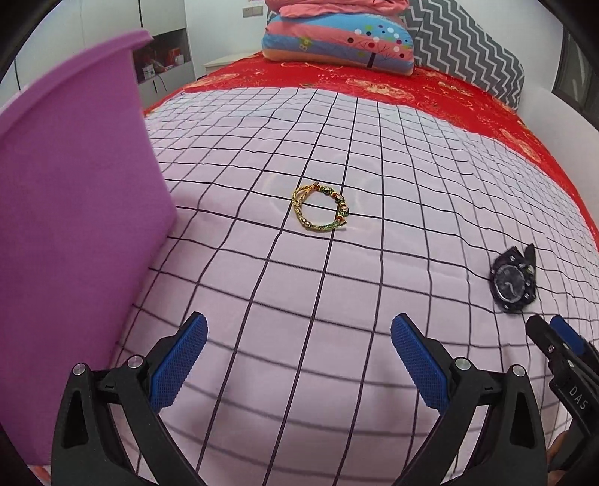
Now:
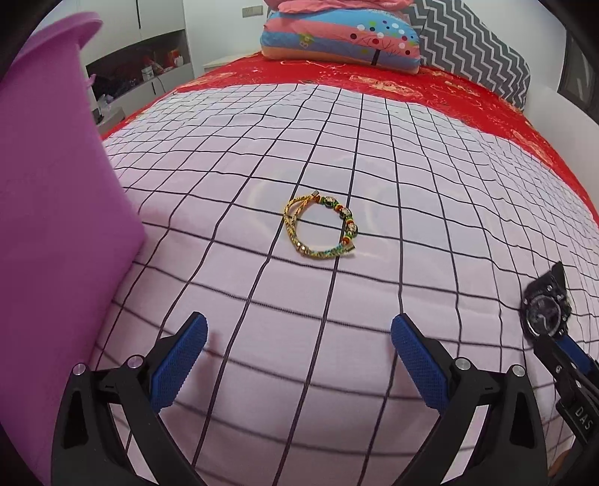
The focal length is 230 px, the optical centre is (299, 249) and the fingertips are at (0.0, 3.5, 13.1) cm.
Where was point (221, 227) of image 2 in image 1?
[243, 208]
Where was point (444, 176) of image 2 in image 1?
[424, 171]
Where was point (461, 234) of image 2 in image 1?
[434, 217]
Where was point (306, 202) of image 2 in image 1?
[309, 190]
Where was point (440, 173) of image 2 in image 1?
[421, 168]
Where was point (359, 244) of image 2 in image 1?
[350, 221]
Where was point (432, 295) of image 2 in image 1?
[407, 259]
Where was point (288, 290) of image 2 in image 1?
[296, 253]
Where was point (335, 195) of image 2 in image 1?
[331, 185]
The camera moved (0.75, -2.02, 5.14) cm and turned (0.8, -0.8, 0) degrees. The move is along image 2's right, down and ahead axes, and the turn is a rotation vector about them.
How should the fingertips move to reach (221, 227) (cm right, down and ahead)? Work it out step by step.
Same point in image 1: (243, 208)
Lens distortion: small
Corrected for the turn = (243, 208) rotated by (-0.8, 0.8, 0) degrees = (247, 211)
Parallax in x = 247 - 221 = 26 px
Pixels from centre = 247 - 299 = -52 px
Depth = (focal length · move right - pixels from centre · move ahead) / parallax = (230 · 0.75 - (-52) · 5.14) / 26 = (172.5 - (-267.28)) / 26 = 439.78 / 26 = 16.9 cm
Right of the camera ≈ -6.0 cm
Down from the camera ≈ -1.7 cm
Offset = (right, down, depth) - fingertips = (-6.0, -1.7, 16.9) - (0.0, 3.5, 13.1) = (-6.0, -5.2, 3.8) cm
Between the fingers? no
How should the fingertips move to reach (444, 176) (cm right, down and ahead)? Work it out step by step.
Same point in image 1: (424, 171)
Lens distortion: too large to triangulate
Depth by eye ≈ 22.3 cm
Right of the camera ≈ 17.1 cm
Down from the camera ≈ -8.7 cm
Offset = (right, down, depth) - fingertips = (17.1, -8.7, 22.3) - (0.0, 3.5, 13.1) = (17.1, -12.2, 9.2) cm
Between the fingers? no
